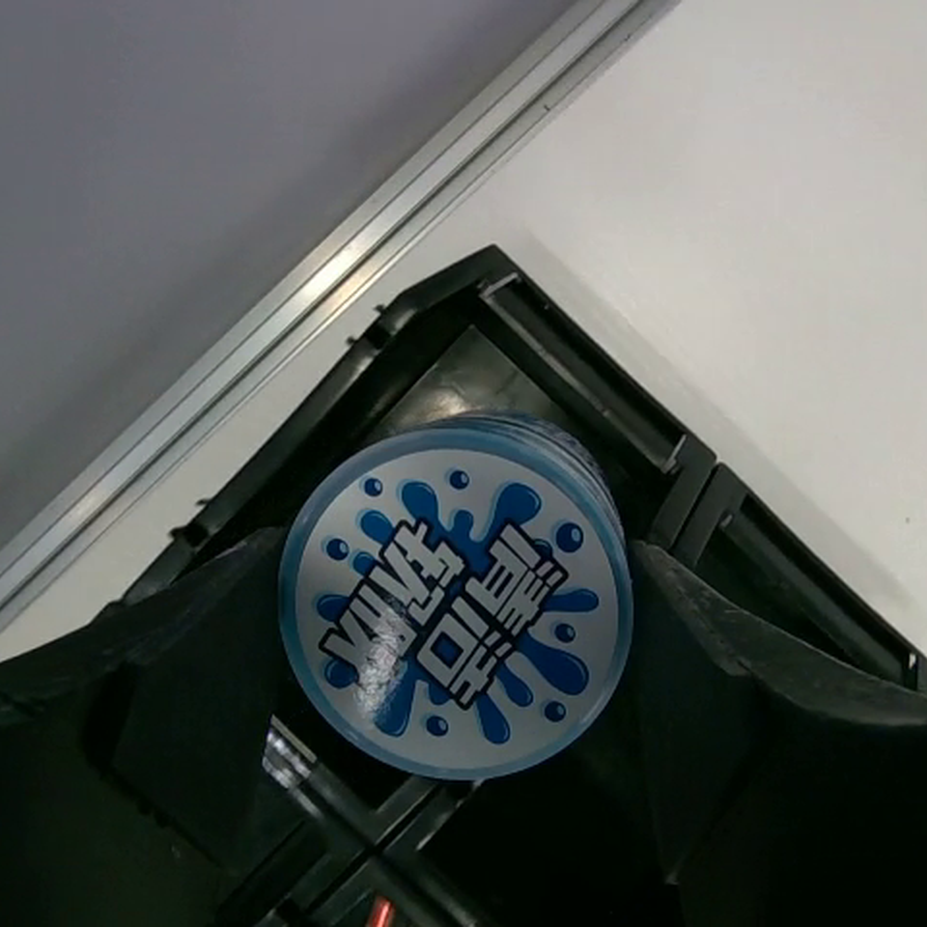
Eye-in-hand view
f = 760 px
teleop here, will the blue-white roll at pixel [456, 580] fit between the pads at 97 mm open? Yes.
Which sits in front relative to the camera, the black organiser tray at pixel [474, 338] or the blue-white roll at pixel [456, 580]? The blue-white roll is closer to the camera.
